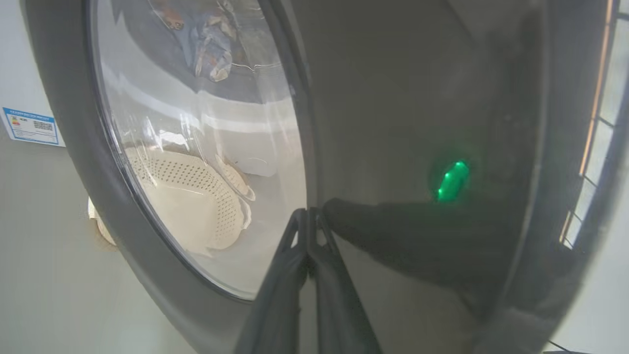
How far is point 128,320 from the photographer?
0.45 meters

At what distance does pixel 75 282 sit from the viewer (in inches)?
16.80

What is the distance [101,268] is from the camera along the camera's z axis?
0.46m

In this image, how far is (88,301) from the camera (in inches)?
16.83

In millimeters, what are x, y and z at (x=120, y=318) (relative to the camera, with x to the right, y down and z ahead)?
(-385, 289, 447)

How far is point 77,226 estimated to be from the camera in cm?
46.3

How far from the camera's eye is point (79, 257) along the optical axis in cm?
44.5

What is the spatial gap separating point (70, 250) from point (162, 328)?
240 millimetres

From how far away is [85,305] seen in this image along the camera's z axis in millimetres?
423

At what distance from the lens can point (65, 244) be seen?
440 millimetres

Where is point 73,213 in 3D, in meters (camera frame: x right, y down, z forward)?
(-0.500, 0.087, 0.467)

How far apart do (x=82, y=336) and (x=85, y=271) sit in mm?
116

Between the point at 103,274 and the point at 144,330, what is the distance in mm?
139
